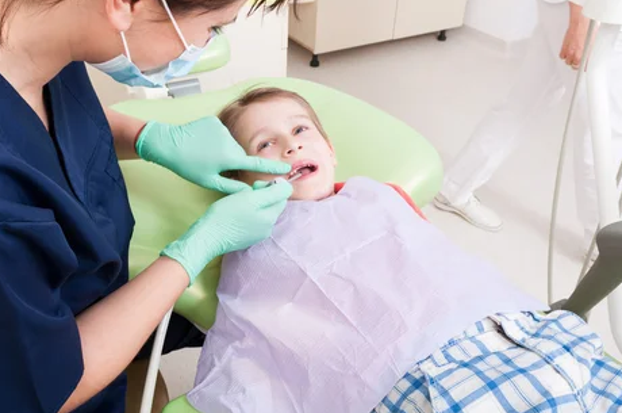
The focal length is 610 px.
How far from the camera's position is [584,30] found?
169cm

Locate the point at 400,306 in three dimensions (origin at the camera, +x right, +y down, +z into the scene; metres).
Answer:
(0.14, 0.15, 0.96)

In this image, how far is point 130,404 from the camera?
998 mm

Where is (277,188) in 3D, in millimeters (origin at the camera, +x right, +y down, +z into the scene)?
(-57, -30, 1044)

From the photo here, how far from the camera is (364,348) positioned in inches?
36.2

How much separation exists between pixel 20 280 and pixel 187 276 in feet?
0.90

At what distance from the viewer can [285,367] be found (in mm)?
921

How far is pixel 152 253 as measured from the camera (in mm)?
1053

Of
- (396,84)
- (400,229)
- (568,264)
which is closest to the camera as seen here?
(400,229)

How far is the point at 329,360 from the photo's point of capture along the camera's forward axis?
2.99 ft

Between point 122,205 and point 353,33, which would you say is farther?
point 353,33

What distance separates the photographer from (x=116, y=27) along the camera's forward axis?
70 centimetres

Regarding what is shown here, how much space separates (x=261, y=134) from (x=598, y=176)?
63 centimetres

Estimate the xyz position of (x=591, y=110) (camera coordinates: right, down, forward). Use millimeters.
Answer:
(484, -167, 1085)

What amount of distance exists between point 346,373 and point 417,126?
6.85ft

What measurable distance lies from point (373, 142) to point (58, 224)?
74 cm

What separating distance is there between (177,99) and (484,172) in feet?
4.28

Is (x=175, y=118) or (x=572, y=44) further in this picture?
(x=572, y=44)

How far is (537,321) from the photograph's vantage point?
3.19 ft

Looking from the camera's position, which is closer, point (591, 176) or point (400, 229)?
point (400, 229)

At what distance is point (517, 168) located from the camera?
8.63 ft

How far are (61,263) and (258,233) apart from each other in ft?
1.31

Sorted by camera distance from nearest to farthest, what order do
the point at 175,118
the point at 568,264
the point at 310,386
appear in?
the point at 310,386, the point at 175,118, the point at 568,264
